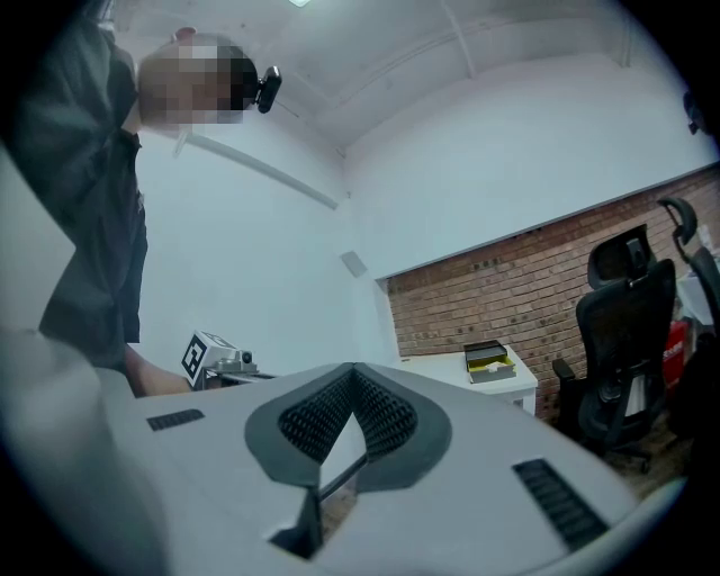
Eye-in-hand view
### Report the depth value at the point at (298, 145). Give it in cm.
122.4

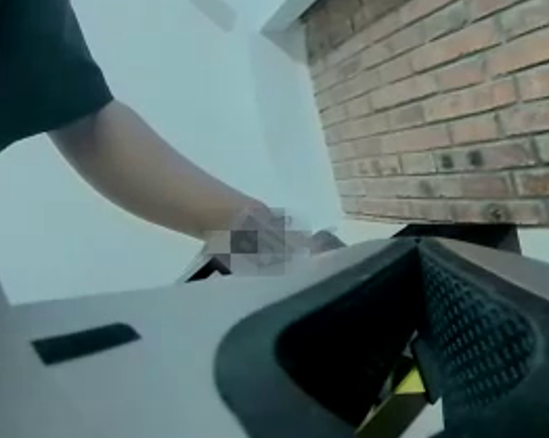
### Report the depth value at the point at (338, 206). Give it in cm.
112.7

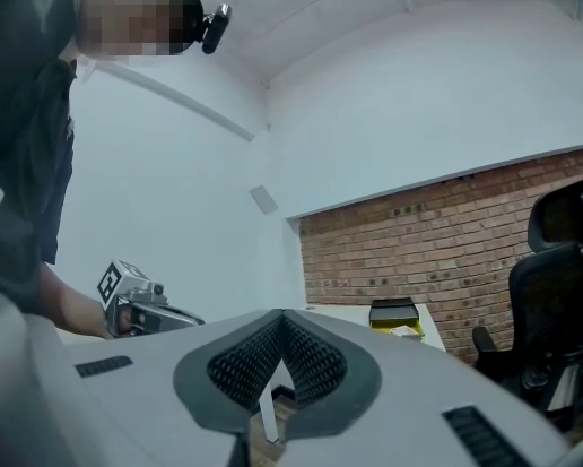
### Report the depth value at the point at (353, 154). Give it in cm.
101.6

